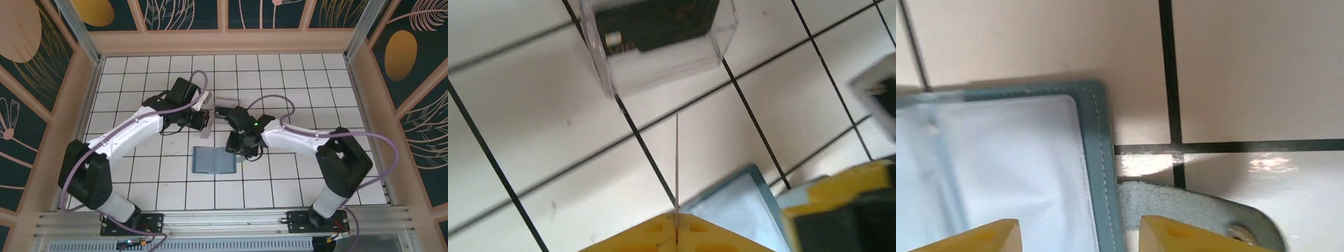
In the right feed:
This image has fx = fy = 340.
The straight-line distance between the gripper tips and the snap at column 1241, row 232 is 6cm.
